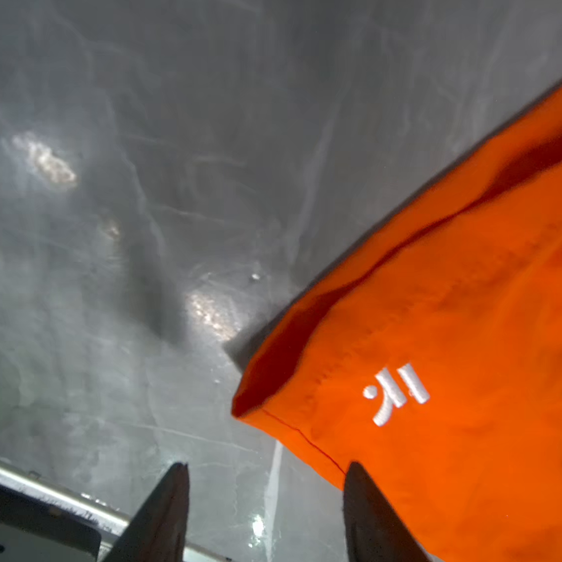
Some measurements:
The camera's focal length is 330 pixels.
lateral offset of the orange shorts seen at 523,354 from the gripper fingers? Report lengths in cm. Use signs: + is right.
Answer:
10.6
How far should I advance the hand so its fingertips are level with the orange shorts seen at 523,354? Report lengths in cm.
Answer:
4.8
